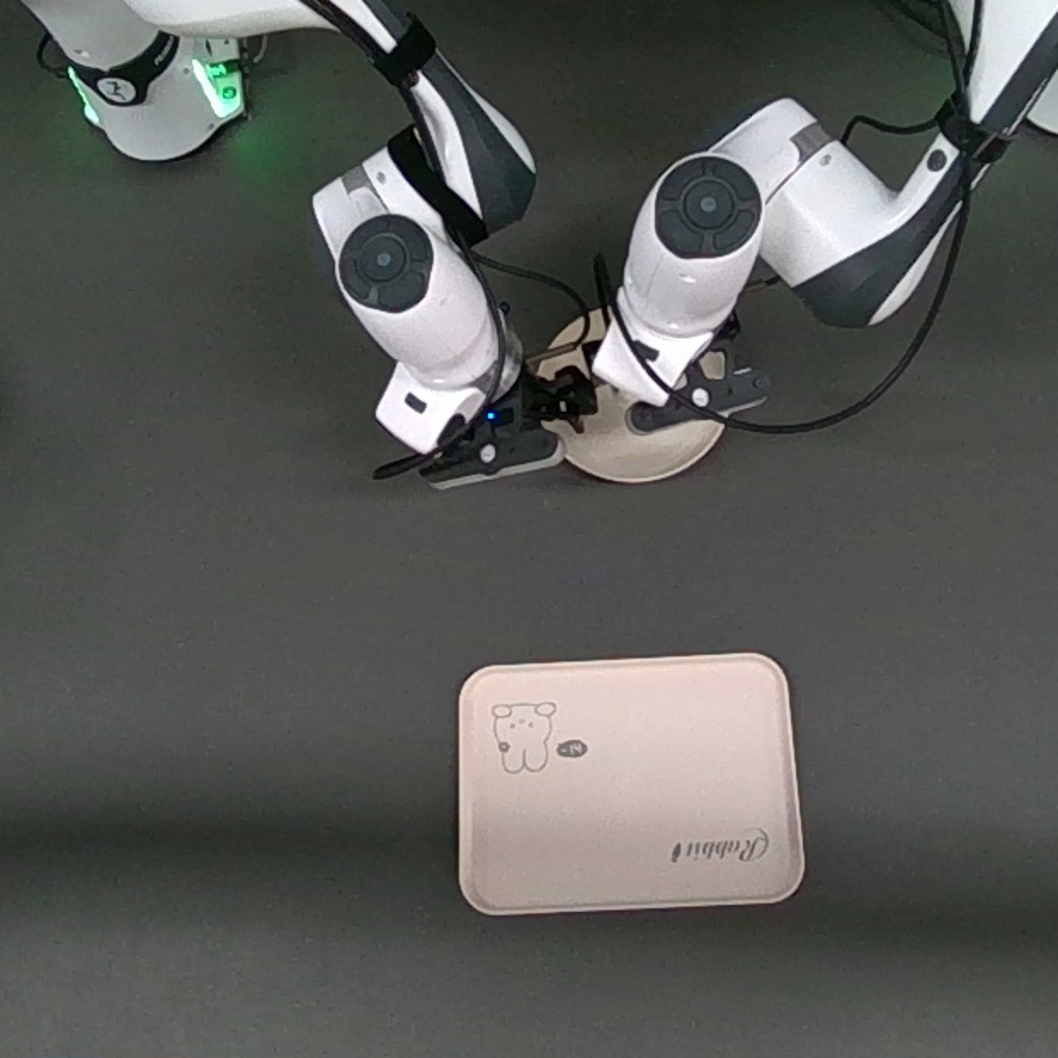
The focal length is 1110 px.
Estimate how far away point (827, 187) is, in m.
0.747
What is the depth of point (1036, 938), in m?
0.949
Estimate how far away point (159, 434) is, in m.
1.149
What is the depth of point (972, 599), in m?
1.054
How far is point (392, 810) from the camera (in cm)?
101.1
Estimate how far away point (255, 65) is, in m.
1.301
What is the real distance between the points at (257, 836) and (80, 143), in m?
0.812
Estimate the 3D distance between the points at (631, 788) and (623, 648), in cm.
12.7
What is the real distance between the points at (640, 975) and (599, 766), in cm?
17.8
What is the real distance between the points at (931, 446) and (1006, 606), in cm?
17.2
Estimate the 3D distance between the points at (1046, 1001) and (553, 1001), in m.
0.415
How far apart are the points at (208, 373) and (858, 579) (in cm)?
70.1
